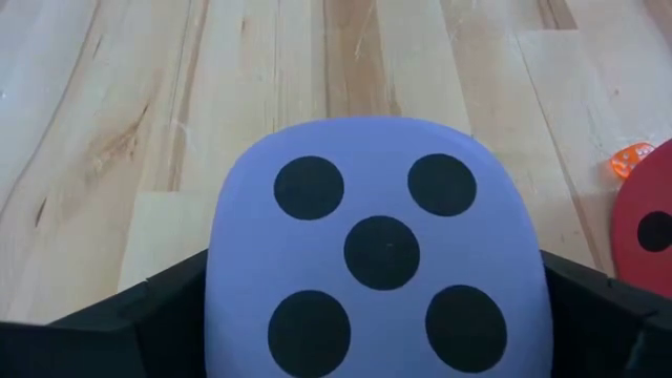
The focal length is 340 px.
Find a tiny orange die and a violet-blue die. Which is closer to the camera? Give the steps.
Tiny orange die: at (626, 159), depth ≈ 17.4 cm
Violet-blue die: at (377, 257), depth ≈ 7.2 cm
Compare the depths: 7.2 < 17.4
Closer: violet-blue die
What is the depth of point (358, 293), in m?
0.070
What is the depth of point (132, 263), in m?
0.155
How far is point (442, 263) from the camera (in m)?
0.072
